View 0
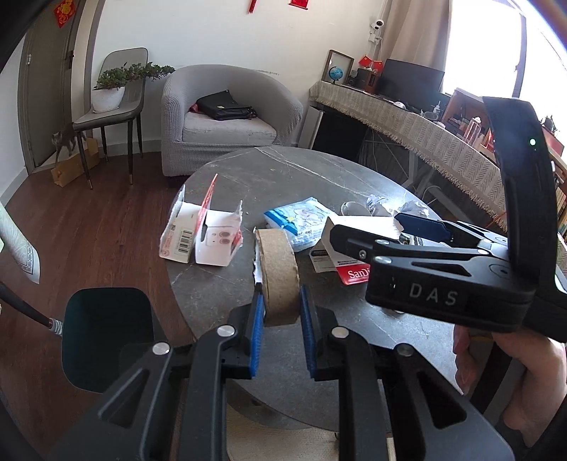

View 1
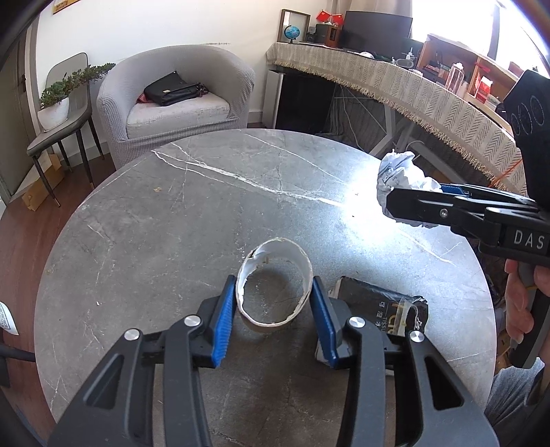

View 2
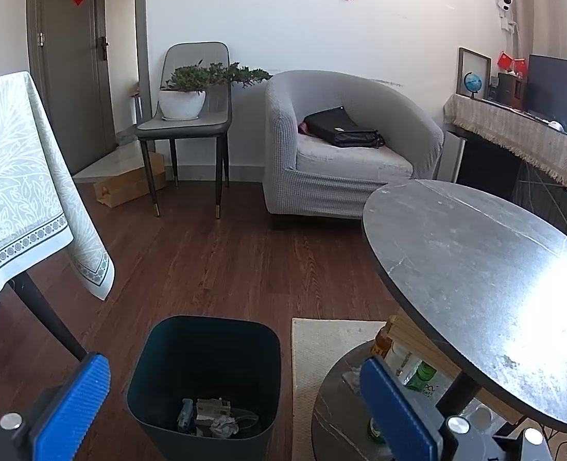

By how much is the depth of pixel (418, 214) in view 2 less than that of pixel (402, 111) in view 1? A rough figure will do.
22 centimetres
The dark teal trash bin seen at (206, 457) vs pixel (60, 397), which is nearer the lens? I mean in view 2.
pixel (60, 397)
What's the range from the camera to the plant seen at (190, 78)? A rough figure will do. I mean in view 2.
117 centimetres
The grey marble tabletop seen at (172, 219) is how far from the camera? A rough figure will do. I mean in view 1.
16 centimetres
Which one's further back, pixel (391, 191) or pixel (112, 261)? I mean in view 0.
pixel (112, 261)
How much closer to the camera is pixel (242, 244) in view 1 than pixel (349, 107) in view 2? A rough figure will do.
135 centimetres
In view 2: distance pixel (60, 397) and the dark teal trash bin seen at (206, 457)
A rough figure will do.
42 centimetres
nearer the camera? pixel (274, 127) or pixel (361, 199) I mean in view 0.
pixel (361, 199)
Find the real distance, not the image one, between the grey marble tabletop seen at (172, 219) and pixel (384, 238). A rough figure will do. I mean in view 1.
19 centimetres
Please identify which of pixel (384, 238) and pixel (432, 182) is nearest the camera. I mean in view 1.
pixel (432, 182)
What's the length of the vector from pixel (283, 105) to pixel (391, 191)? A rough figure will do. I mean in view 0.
86 centimetres
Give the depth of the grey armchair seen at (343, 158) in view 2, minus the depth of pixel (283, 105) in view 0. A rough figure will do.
18 centimetres
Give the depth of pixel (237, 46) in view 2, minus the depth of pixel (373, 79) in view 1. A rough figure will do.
82 centimetres
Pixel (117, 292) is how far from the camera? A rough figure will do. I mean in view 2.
94 centimetres
